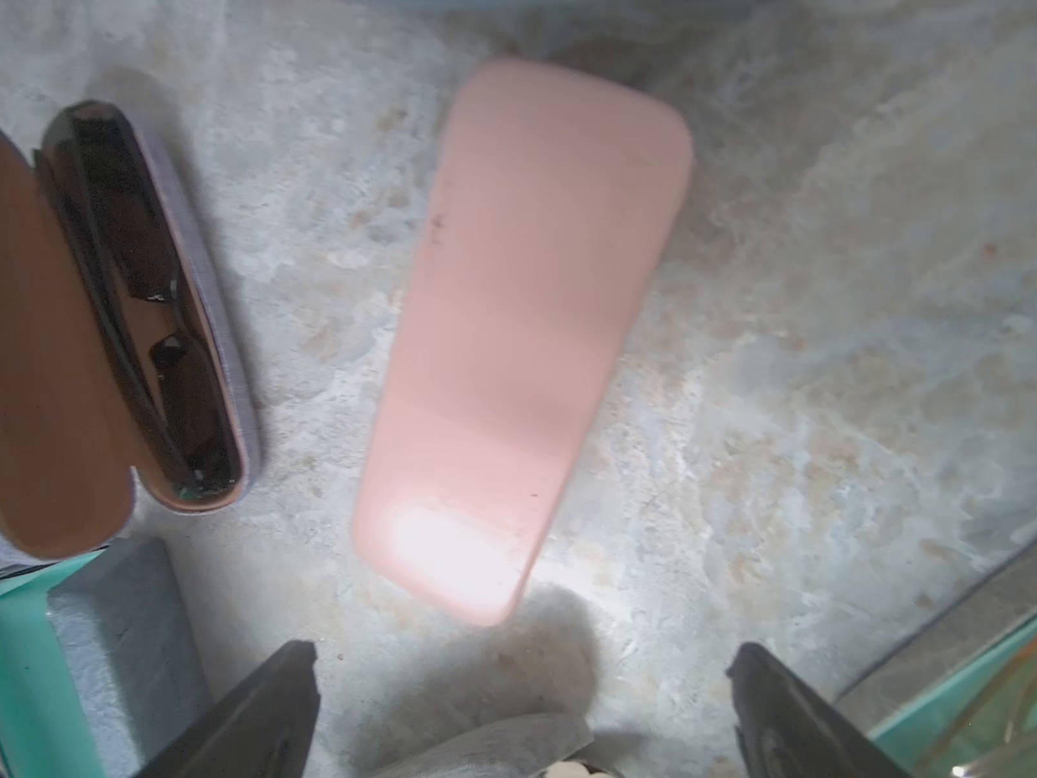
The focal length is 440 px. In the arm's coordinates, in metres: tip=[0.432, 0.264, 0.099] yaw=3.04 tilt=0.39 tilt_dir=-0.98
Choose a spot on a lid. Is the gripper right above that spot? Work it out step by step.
Lid: at (52, 441)
Where the gripper would land: (577, 506)
Offset right in the image ≈ -0.194 m
Offset up in the image ≈ 0.024 m
Image right, in the arm's axes = (cos(yaw), sin(yaw)) = (cos(3.04), sin(3.04)) = (-0.995, 0.101)
Image up, in the arm's axes = (-sin(yaw), cos(yaw)) = (-0.101, -0.995)
Move = offset right · image right + offset up · image up = -0.194 · (-0.995, 0.101) + 0.024 · (-0.101, -0.995) = (0.191, -0.043) m
New position = tip + move = (0.432, 0.264) + (0.191, -0.043) = (0.623, 0.221) m
Distance to move = √(0.191² + (-0.043)²) = 0.196 m
Lined up (within 0.02 m)? 0.196 ≥ 0.02, so no
